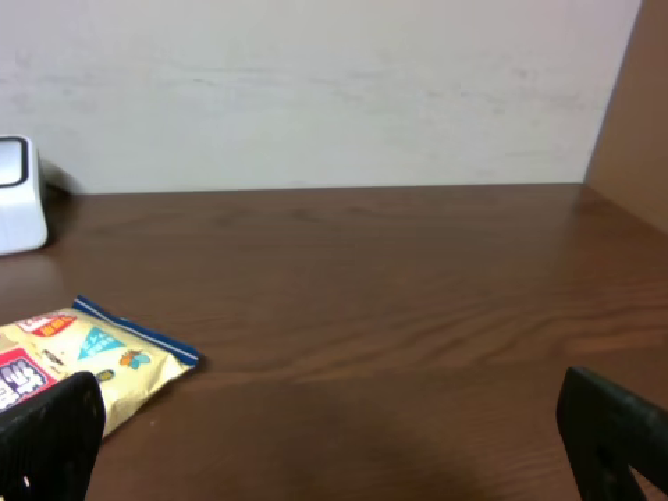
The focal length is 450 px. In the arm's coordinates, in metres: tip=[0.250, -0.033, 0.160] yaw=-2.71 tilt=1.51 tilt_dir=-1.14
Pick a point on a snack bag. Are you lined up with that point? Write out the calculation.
Snack bag: pixel (21, 377)
Going straight down, the gripper lands: below the image
Error right in the image ≈ -0.174 m
Error up in the image ≈ 0.124 m
Image right, in the arm's axes = (cos(yaw), sin(yaw)) = (cos(-2.71), sin(-2.71)) = (-0.908, -0.418)
Image up, in the arm's axes = (-sin(yaw), cos(yaw)) = (0.418, -0.908)
Move = error right × image right + error up × image up = -0.174 × (-0.908, -0.418) + 0.124 × (0.418, -0.908) = (0.210, -0.040) m
New position = tip + move = (0.250, -0.033) + (0.210, -0.040) = (0.460, -0.073) m
Length of the move = √(0.210² + (-0.040)²) = 0.214 m
Lined up (within 0.02 m)? 0.214 ≥ 0.02, so no
